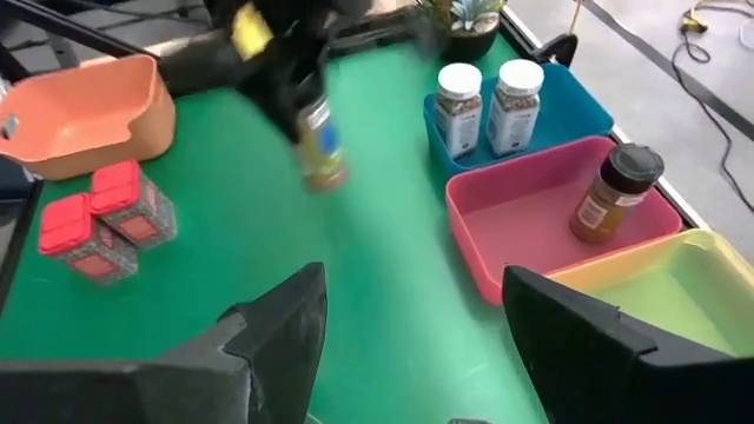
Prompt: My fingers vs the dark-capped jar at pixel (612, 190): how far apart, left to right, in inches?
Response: Right: 7.7 in.

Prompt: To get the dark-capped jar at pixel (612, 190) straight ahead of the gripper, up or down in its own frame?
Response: Down.

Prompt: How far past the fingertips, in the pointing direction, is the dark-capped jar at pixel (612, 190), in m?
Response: 0.233 m.

